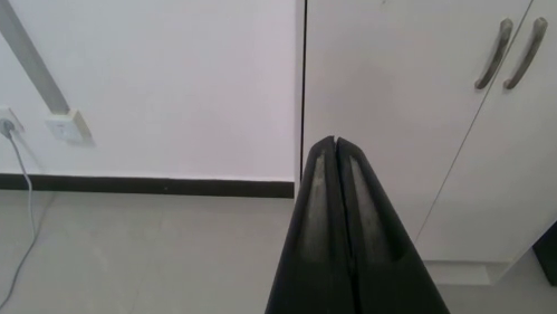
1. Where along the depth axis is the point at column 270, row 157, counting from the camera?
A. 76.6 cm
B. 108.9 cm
B
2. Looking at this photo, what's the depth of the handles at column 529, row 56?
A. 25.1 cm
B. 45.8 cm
B
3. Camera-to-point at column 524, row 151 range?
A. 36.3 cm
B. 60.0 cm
B
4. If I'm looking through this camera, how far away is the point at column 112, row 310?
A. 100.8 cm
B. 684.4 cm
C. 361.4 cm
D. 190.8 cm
A
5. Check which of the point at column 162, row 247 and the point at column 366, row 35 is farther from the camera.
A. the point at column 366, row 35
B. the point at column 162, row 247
B
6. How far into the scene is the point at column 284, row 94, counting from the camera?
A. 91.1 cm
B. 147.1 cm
A
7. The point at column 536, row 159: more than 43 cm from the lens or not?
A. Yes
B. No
A
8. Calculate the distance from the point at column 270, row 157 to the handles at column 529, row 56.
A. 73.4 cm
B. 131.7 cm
A
